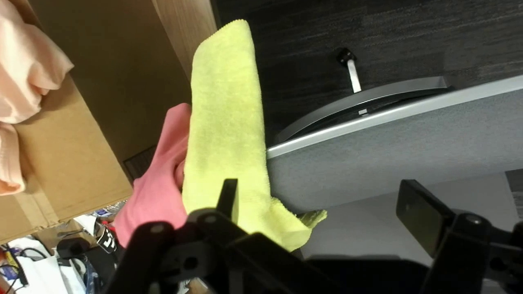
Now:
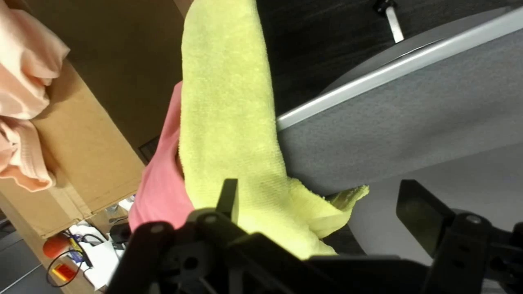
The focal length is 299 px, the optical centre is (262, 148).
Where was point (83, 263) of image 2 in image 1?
[17, 280]
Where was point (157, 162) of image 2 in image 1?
[153, 175]
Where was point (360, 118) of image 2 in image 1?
[330, 156]
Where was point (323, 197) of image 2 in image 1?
[295, 215]
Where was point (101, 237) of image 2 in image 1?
[44, 252]
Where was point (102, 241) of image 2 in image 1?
[45, 256]
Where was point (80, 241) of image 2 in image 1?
[18, 256]
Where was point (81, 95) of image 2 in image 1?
[75, 107]
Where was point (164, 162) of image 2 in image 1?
[160, 176]
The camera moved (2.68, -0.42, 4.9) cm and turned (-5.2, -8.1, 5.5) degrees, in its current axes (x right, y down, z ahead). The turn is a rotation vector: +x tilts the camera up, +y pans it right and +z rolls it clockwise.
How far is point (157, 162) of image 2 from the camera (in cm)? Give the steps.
Match in image 1: (153, 175)
Lens distortion: small
Corrected for the turn = (153, 175) rotated by (5.2, 8.1, -5.5) degrees = (201, 155)
Disparity in x = 201 - 157 = 44 px
Pixels from centre = 201 - 262 = -61 px
Depth = (focal length * move right - pixels from centre * move ahead) / disparity = (299 * 2.68 - (-61) * 4.9) / 44 = (801.32 - (-298.9)) / 44 = 1100.22 / 44 = 25.0 cm
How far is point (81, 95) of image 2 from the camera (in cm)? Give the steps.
Match in image 1: (75, 107)
Lens distortion: small
Corrected for the turn = (75, 107) rotated by (5.2, 8.1, -5.5) degrees = (123, 98)
Disparity in x = 123 - 81 = 42 px
Pixels from centre = 123 - 262 = -139 px
Depth = (focal length * move right - pixels from centre * move ahead) / disparity = (299 * 2.68 - (-139) * 4.9) / 42 = (801.32 - (-681.1)) / 42 = 1482.42 / 42 = 35.3 cm
